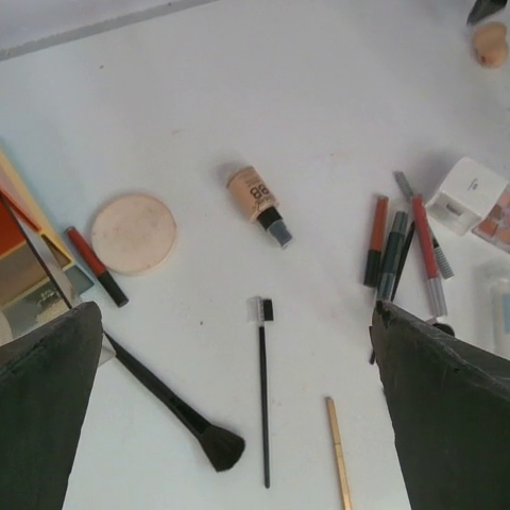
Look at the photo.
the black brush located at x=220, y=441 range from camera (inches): 16
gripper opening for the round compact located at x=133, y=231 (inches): 3
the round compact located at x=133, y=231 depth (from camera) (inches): 19
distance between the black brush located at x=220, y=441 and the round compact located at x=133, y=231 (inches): 9
